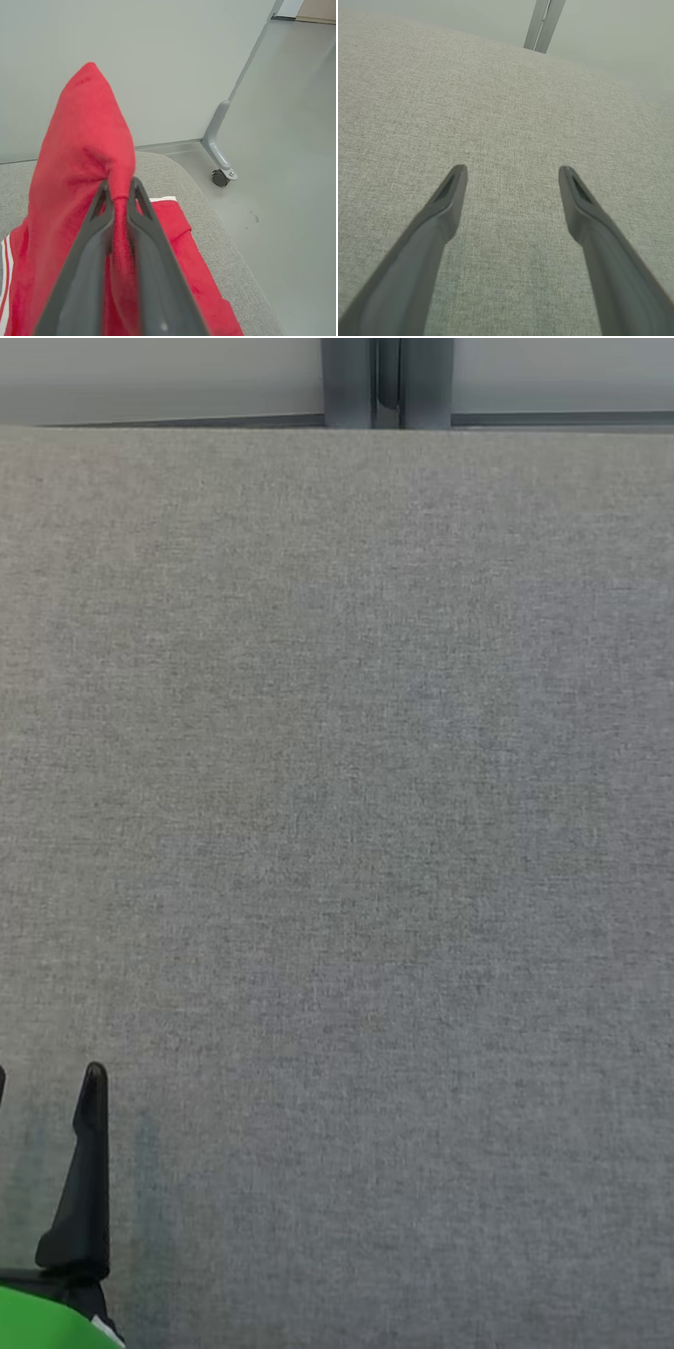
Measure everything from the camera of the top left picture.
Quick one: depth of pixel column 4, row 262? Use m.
0.211

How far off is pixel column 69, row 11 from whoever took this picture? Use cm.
41.4

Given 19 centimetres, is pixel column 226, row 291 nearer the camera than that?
Nope

